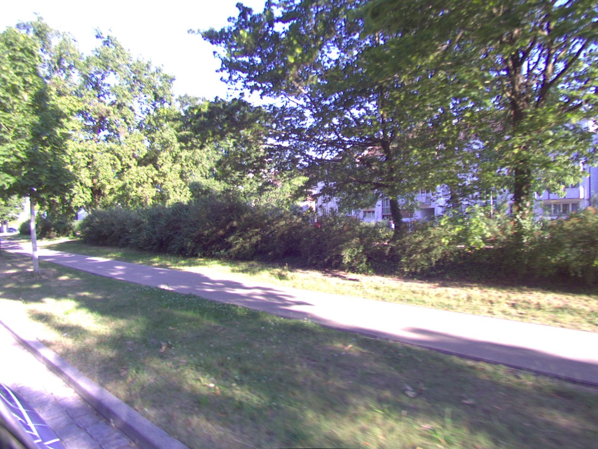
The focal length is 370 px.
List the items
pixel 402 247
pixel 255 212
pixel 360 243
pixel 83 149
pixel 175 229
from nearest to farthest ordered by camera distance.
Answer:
pixel 402 247
pixel 360 243
pixel 255 212
pixel 175 229
pixel 83 149

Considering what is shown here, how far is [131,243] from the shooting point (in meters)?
20.4

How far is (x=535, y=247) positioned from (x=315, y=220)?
5754 millimetres

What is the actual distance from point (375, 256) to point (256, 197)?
220 inches

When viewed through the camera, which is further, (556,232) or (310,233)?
(310,233)

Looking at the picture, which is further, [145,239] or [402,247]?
[145,239]

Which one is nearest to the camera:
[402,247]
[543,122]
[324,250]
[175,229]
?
[543,122]

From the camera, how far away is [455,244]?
8168 millimetres

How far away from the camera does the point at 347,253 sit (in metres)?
9.28

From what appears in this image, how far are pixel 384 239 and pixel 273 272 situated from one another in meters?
3.04

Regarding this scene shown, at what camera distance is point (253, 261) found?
1130 centimetres

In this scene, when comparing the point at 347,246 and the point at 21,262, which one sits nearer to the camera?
the point at 347,246

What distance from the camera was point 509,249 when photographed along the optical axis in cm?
750

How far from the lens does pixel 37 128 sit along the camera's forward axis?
1065 centimetres

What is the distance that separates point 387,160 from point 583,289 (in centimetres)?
580

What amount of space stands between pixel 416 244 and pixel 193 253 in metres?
8.87

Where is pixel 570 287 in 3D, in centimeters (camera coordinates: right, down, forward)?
(450, 102, 597)

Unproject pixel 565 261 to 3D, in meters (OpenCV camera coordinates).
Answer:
(5.09, 0.69, 6.89)

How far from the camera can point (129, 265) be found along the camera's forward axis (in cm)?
1167

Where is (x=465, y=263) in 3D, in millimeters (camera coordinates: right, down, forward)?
(3705, 846, 8106)

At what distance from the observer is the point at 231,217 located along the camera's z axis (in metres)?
12.7

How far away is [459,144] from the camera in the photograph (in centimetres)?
1112

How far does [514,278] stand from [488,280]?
1.52 ft
